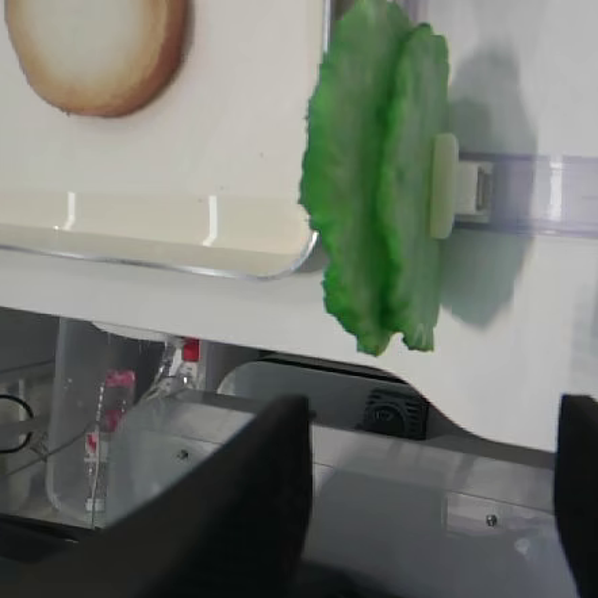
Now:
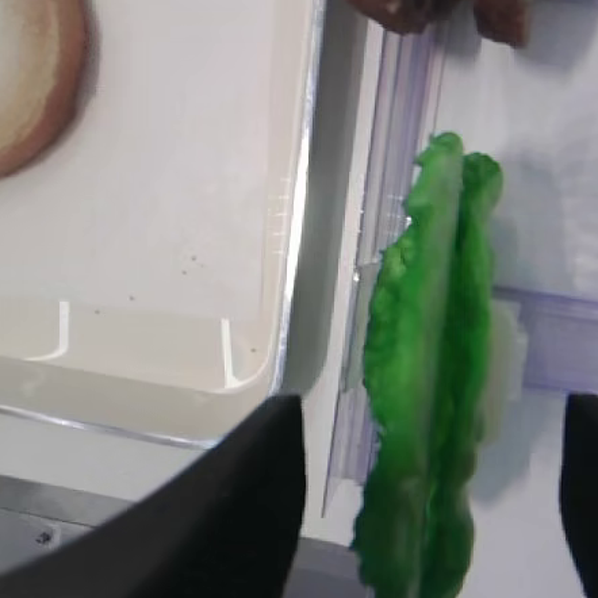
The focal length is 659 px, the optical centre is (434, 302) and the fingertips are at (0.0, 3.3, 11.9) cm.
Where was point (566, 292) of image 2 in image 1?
[528, 152]
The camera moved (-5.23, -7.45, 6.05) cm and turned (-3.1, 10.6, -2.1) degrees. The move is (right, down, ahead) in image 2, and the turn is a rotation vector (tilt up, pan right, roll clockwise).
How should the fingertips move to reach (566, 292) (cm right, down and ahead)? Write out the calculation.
Match in image 1: (528, 152)
Lens distortion: small
Without the rotation = (528, 152) rotated by (3.1, -10.6, 2.1) degrees = (412, 117)
Parallax in y = 117 - 292 = -175 px
Pixels from centre = 117 - 302 = -185 px
Depth = (focal length × move down - pixels from centre × move ahead) / parallax = (659 × (-7.45) - (-185) × 6.05) / (-175) = (-4909.55 - (-1119.25)) / (-175) = -3790.3 / (-175) = 21.7 cm
Right of the camera = (x - centre x) × depth / focal length = (566 - 434) × 21.7 / 659 = 4.3 cm
Down from the camera = (y - centre y) × depth / focal length = (292 - 302) × 21.7 / 659 = -0.3 cm
Offset = (right, down, depth) - fingertips = (4.3, -0.3, 21.7) - (0.0, 3.3, 11.9) = (4.3, -3.6, 9.8) cm
If I closed now, would that point be between the fingertips? no
